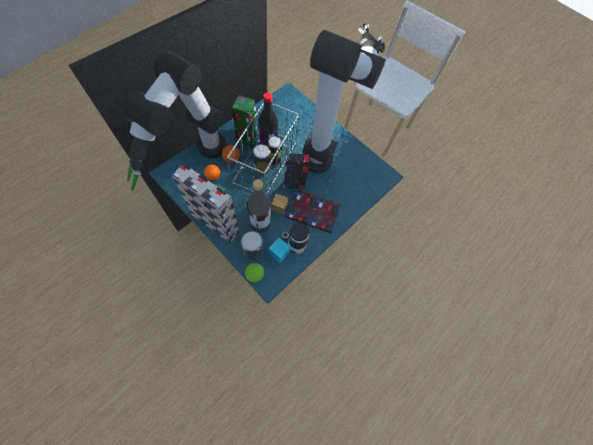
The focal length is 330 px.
Camera-to-cube near <279, 249> range in inches? A rough figure will do.
46 in
Please tell me whether the bottle near <259, 208> or the spot at pixel <374, 144> is farther from the camera.
the spot at pixel <374, 144>
What is the true 3D distance from the can near <252, 245> to the bottle near <259, 208> in inches? A rough figure will do.
5 in
which is deeper the can near <252, 245> or the spot at pixel <226, 129>
the spot at pixel <226, 129>
Depth estimate for the box near <244, 119>, please. In inches, please. A rough figure will do.
50 in
Compare the depth of the spot at pixel <168, 388> and the spot at pixel <220, 242>; which is closer to the camera?
the spot at pixel <220, 242>
Which one is farther, camera-wise: the spot at pixel <178, 25> or the spot at pixel <346, 44>?
the spot at pixel <178, 25>
